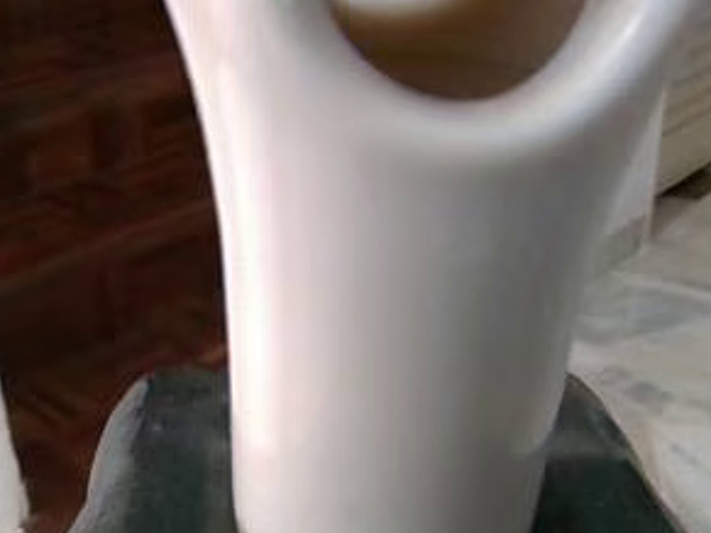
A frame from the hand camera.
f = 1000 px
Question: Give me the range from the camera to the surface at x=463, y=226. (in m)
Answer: In this image, the depth of the surface at x=463, y=226 is roughly 0.066 meters.

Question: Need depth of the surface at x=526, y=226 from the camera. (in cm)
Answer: The z-distance from the camera to the surface at x=526, y=226 is 6.8 centimeters.

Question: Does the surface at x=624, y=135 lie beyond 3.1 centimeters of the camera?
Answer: yes

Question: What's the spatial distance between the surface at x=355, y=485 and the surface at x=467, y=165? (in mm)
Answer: The Euclidean distance from the surface at x=355, y=485 to the surface at x=467, y=165 measures 21 millimeters.

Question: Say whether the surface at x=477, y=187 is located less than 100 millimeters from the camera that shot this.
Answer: yes

